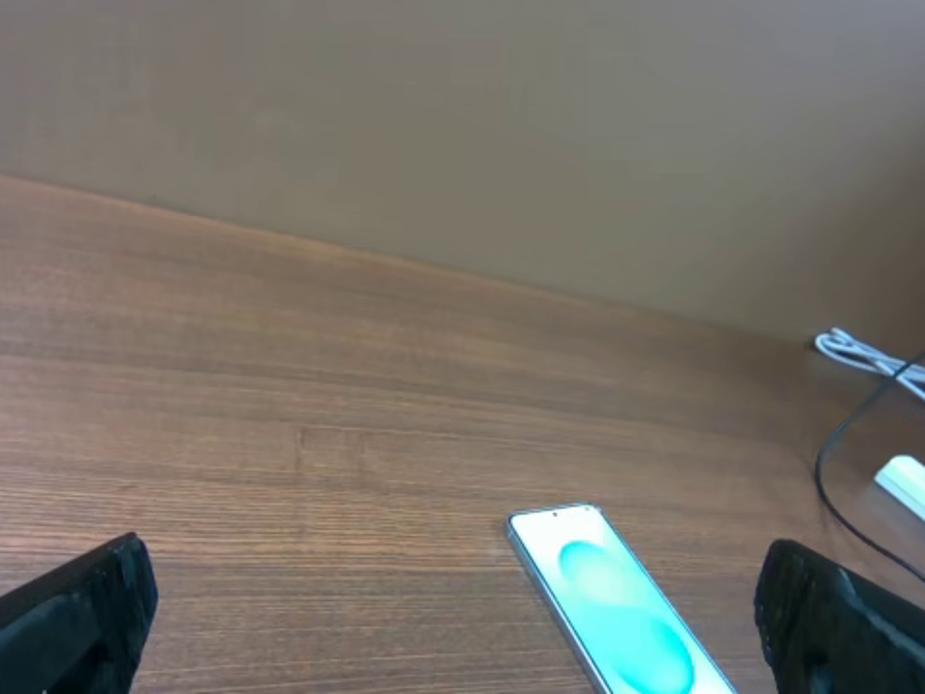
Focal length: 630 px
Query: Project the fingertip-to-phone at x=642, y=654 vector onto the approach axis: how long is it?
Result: 14.0 cm ahead.
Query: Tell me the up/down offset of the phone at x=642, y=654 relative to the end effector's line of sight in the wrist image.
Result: Nudge it 20.0 cm down.
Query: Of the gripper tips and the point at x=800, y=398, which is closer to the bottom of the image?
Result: The gripper tips are nearer the bottom of the image than the point at x=800, y=398.
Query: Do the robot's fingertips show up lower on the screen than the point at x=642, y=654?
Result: No.
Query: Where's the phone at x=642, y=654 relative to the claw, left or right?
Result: Right, as far as I can tell.
